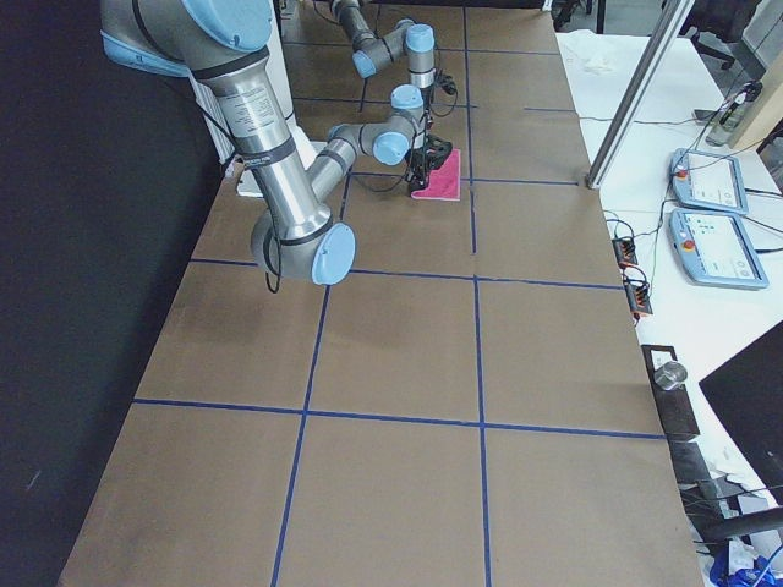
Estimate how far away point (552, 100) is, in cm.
172.7
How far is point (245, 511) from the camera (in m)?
0.91
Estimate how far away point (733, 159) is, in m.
1.68
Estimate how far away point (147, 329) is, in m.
1.25
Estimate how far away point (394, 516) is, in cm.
90.3
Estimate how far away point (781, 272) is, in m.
1.39
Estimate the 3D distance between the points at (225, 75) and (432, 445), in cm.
79.7
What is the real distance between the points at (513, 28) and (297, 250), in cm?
182.0
